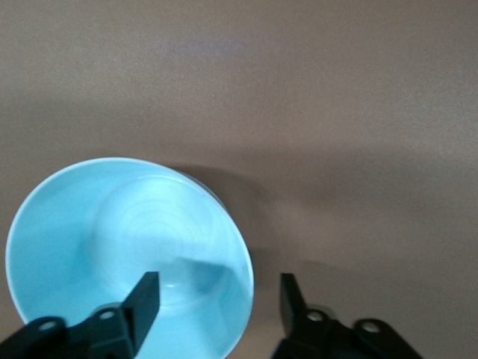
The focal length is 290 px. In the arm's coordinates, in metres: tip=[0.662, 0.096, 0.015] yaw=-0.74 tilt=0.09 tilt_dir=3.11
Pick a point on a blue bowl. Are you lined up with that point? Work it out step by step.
Blue bowl: at (107, 221)
Going straight down, the gripper lands at: (222, 281)
Offset right in the picture: about -0.069 m
Offset up in the picture: about 0.034 m
Picture right, in the arm's axes = (cos(yaw), sin(yaw)) = (cos(-0.74), sin(-0.74)) = (0.738, -0.674)
Picture up, in the arm's axes = (-sin(yaw), cos(yaw)) = (0.674, 0.738)
Move = offset right * picture right + offset up * picture up = -0.069 * (0.738, -0.674) + 0.034 * (0.674, 0.738) = (-0.028, 0.072) m
New position = tip + move = (0.662, 0.096) + (-0.028, 0.072) = (0.634, 0.168) m
Length of the move = sqrt((-0.028)^2 + 0.072^2) = 0.077 m
Lined up (within 0.02 m)? 0.077 >= 0.02, so no
